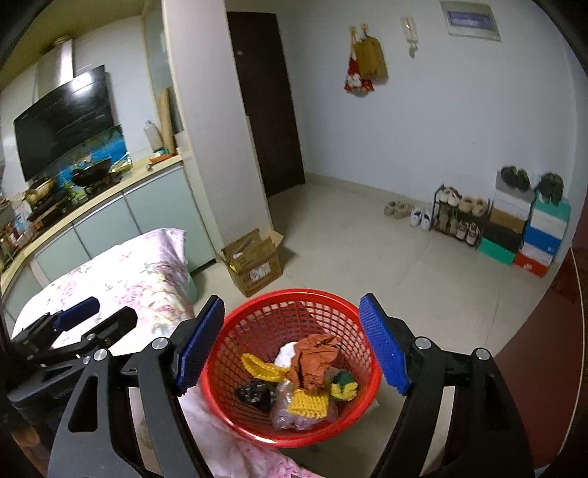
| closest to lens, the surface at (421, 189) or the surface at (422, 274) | the surface at (422, 274) |
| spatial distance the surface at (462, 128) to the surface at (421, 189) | 25 inches |
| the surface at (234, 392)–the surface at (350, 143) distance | 81 inches |
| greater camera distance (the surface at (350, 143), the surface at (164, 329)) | the surface at (350, 143) |
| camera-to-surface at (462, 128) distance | 41 inches |
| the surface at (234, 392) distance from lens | 10 inches |
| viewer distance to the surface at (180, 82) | 28 inches |
